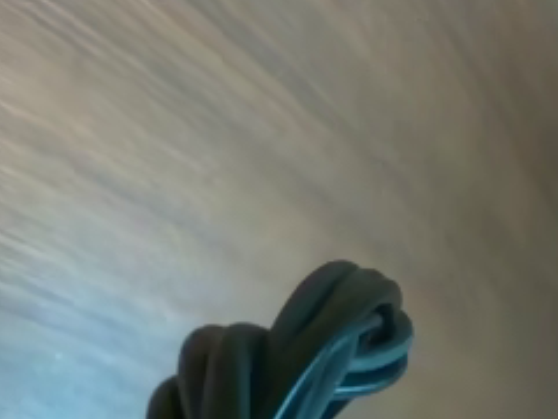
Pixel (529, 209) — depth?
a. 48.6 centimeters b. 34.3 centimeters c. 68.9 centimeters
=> c. 68.9 centimeters
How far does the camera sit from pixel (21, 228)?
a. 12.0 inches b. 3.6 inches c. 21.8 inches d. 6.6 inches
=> a. 12.0 inches
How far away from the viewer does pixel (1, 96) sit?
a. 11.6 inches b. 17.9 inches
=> a. 11.6 inches
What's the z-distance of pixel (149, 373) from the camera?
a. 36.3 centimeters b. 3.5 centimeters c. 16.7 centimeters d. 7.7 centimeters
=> a. 36.3 centimeters
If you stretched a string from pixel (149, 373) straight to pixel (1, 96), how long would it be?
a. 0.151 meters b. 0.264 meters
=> a. 0.151 meters
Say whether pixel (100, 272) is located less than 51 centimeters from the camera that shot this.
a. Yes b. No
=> a. Yes
